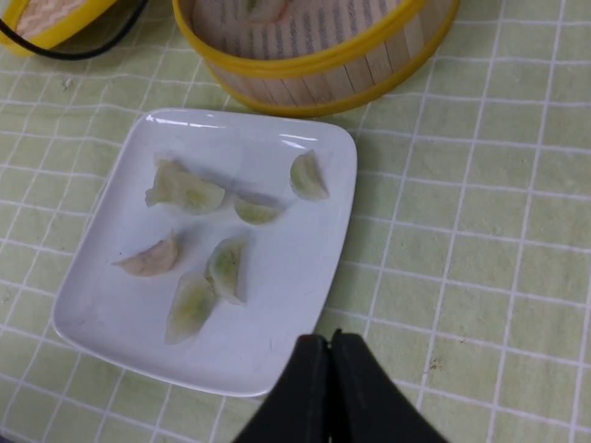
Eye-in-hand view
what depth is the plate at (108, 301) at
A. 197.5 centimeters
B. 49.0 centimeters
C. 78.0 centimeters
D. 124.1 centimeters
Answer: B
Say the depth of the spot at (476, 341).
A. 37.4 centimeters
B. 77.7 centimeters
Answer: A
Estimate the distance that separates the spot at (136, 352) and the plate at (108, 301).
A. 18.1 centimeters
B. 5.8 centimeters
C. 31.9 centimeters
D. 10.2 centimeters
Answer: B
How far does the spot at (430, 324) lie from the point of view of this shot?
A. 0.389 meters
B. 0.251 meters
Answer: A
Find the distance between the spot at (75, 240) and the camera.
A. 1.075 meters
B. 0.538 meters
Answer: B
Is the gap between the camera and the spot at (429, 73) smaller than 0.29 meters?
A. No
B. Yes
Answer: A
